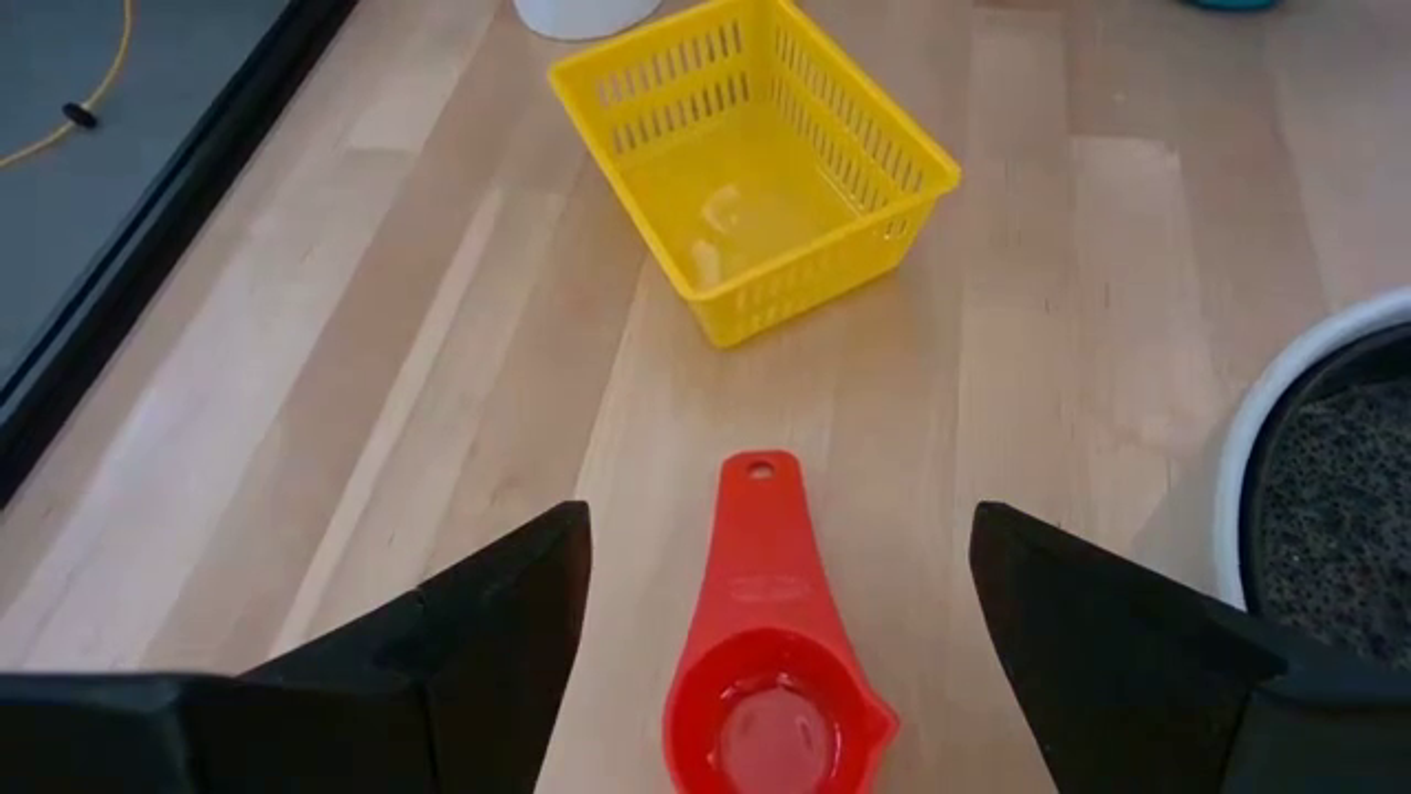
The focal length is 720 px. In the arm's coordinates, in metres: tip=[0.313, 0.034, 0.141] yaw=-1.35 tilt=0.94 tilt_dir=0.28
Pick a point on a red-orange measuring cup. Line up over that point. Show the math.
Red-orange measuring cup: pixel (759, 660)
Where the gripper would land: (779, 710)
Error right in the picture ~ -0.005 m
Error up in the picture ~ 0.012 m
Picture right, in the arm's axes = (cos(yaw), sin(yaw)) = (cos(-1.35), sin(-1.35)) = (0.219, -0.976)
Picture up, in the arm's axes = (-sin(yaw), cos(yaw)) = (0.976, 0.219)
Move = error right * picture right + error up * picture up = -0.005 * (0.219, -0.976) + 0.012 * (0.976, 0.219) = (0.011, 0.008) m
Target = tip + move = (0.313, 0.034) + (0.011, 0.008) = (0.324, 0.042) m
Distance to move = sqrt(0.011**2 + 0.008**2) = 0.014 m
Lined up before moving (within 0.02 m)? 0.014 < 0.02, so yes
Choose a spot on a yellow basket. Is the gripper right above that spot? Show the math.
Yellow basket: pixel (750, 164)
Where the gripper would land: (779, 710)
Error right in the picture ~ -0.002 m
Error up in the picture ~ 0.247 m
Picture right, in the arm's axes = (cos(yaw), sin(yaw)) = (cos(-1.35), sin(-1.35)) = (0.219, -0.976)
Picture up, in the arm's axes = (-sin(yaw), cos(yaw)) = (0.976, 0.219)
Move = error right * picture right + error up * picture up = -0.002 * (0.219, -0.976) + 0.247 * (0.976, 0.219) = (0.241, 0.056) m
Target = tip + move = (0.313, 0.034) + (0.241, 0.056) = (0.554, 0.090) m
Distance to move = sqrt(0.241**2 + 0.056**2) = 0.247 m
Lined up (within 0.02 m)? 0.247 >= 0.02, so no
